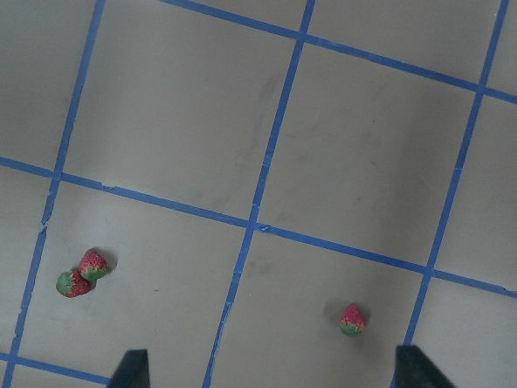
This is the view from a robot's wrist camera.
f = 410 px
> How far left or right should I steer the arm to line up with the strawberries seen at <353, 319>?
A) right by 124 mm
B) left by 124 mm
A
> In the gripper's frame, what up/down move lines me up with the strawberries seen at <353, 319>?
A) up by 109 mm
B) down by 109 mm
B
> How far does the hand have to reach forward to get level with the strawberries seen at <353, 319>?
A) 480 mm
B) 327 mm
B
